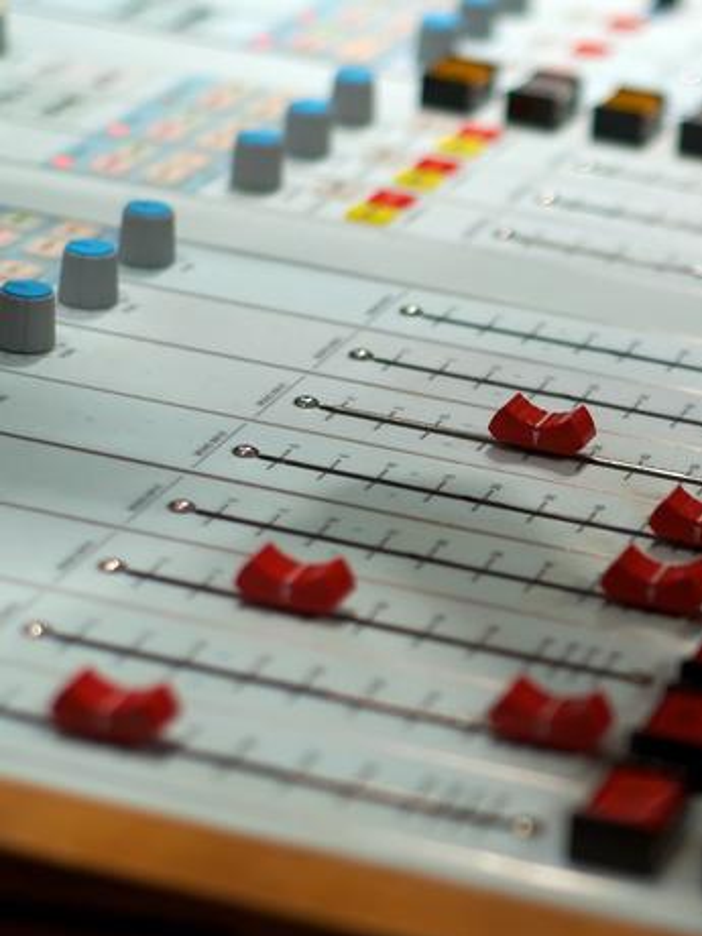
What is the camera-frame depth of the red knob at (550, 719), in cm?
67.5
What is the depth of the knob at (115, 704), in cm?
66.3
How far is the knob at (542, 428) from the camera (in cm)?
82.5
